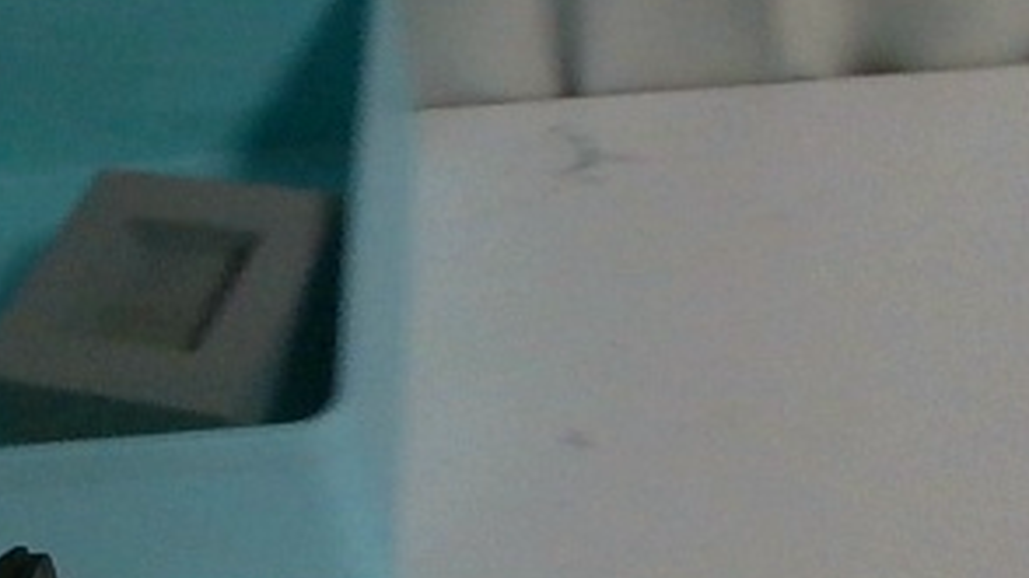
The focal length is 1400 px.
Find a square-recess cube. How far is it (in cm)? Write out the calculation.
Position in the image: (173, 299)
Edge pixels: (8, 306), (323, 306)
Size in the image = 323 - 8 = 315 px
True size ≈ 9.3 cm
Depth = focal length × true size / size in the image = 1400 × 9.3 / 315 = 41.3 cm
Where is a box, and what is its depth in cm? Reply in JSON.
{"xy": [302, 54], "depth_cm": 54.8}
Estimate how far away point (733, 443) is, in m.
0.445
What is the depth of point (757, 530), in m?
0.423
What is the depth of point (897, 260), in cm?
48.7
